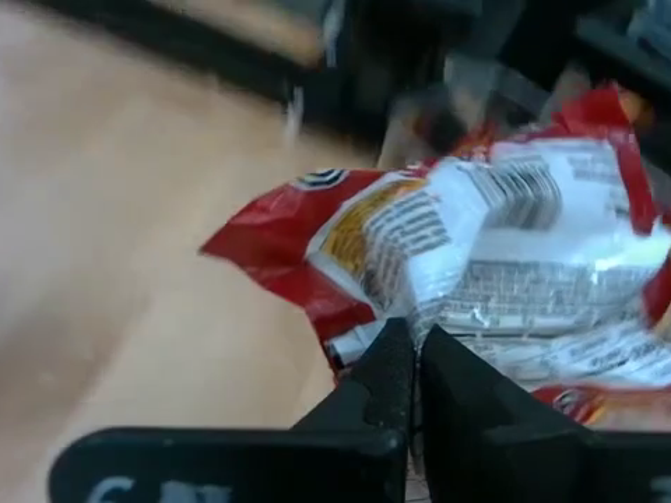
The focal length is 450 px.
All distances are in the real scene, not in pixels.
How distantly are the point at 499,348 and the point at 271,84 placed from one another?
0.333 metres

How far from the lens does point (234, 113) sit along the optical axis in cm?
37.0

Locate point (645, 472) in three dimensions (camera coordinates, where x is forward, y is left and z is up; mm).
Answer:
(34, -25, -18)

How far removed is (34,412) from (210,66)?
0.297 m

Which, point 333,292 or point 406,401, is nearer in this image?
point 406,401

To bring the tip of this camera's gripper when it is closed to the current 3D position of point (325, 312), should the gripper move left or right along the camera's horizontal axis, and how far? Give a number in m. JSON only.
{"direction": "left", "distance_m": 0.020}

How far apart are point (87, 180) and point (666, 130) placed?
40.8 centimetres

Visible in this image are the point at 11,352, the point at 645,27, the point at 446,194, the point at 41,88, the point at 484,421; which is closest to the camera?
the point at 484,421

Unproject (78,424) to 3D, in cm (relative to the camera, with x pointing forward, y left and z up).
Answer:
(19.8, 10.9, -7.4)

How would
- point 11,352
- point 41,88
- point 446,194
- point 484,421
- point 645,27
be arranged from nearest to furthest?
point 484,421 → point 446,194 → point 11,352 → point 41,88 → point 645,27

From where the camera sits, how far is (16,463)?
0.602ft

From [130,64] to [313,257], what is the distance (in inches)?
13.33

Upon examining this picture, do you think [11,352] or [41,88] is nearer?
[11,352]

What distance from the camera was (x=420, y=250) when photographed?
0.096 metres

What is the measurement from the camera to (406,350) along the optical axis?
0.085 metres

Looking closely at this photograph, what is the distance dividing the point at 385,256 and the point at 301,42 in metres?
0.443

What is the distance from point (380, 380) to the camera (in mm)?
72

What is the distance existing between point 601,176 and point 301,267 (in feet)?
0.289

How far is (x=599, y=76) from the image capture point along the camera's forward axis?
26.92 inches

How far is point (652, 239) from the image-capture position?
0.127 m

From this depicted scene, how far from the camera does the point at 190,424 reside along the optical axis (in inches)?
8.26

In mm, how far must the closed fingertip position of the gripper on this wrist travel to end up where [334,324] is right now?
18

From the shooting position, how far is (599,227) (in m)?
0.121

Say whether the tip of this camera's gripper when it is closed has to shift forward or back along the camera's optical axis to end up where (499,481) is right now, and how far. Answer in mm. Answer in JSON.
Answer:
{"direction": "back", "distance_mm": 57}

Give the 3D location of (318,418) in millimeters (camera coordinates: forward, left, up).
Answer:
(61, 2, -23)

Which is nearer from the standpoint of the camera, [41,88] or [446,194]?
[446,194]

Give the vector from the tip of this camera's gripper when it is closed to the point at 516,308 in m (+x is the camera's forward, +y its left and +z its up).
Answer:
(0.010, -0.032, 0.005)
